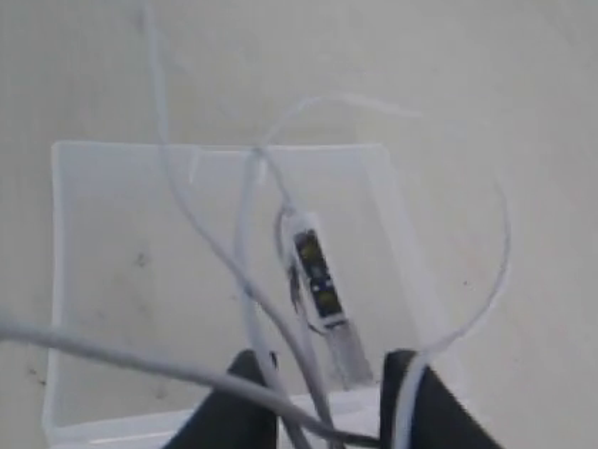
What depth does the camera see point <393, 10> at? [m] 0.337
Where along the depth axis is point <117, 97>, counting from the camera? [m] 0.265
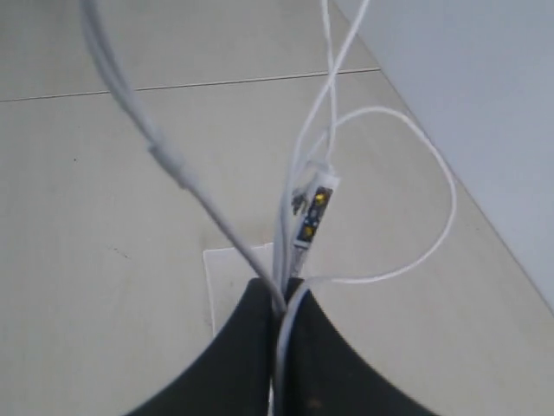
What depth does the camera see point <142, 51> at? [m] 0.660
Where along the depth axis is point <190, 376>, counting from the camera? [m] 0.071
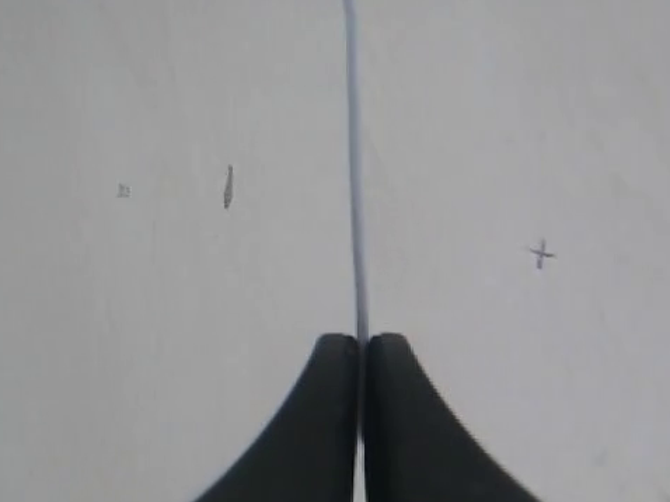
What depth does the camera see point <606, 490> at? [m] 0.252
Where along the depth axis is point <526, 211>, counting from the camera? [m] 0.224
